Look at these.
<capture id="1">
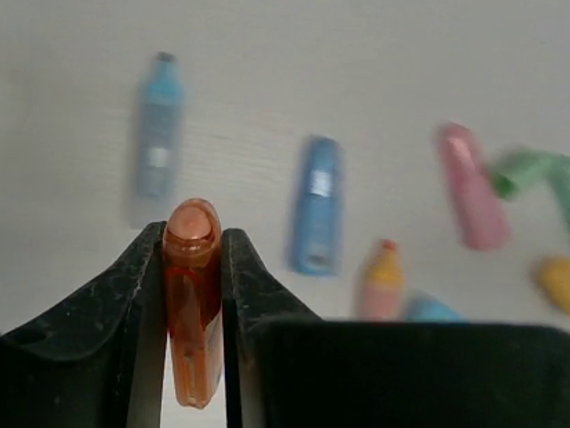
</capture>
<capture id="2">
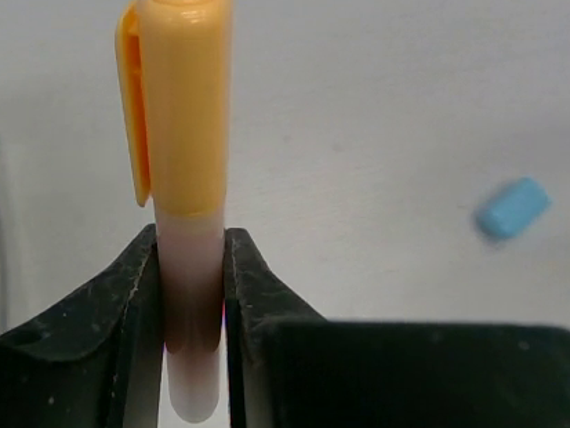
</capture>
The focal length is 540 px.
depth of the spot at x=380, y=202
approx. 34.9 centimetres
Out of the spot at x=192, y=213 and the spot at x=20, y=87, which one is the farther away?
the spot at x=20, y=87
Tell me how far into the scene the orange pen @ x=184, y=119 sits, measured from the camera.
approx. 8.8 centimetres
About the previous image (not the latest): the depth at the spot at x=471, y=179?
approx. 37.0 centimetres
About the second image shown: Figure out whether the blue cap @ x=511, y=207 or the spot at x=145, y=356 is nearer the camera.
the spot at x=145, y=356
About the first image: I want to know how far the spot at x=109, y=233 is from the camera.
approx. 30.6 centimetres
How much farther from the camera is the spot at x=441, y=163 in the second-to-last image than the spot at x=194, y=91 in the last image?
29.0 centimetres
